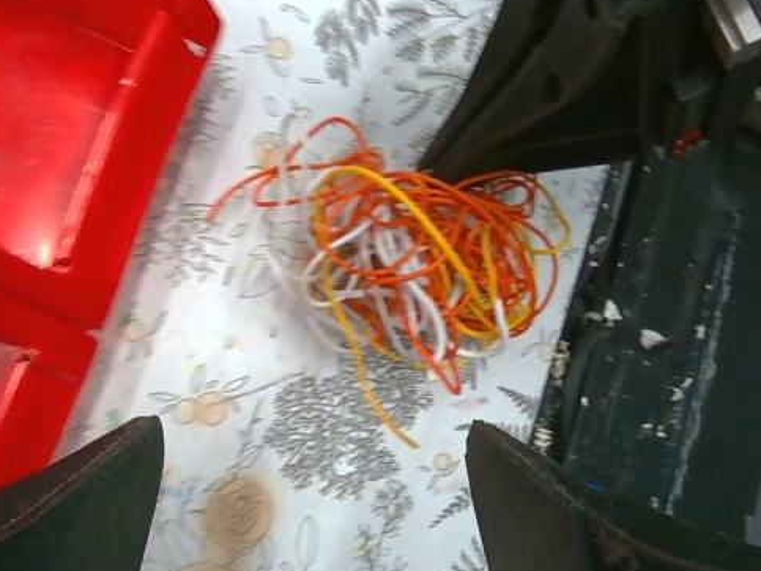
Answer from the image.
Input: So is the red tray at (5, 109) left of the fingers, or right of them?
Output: left
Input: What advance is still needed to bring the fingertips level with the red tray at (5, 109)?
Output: approx. 0.130m
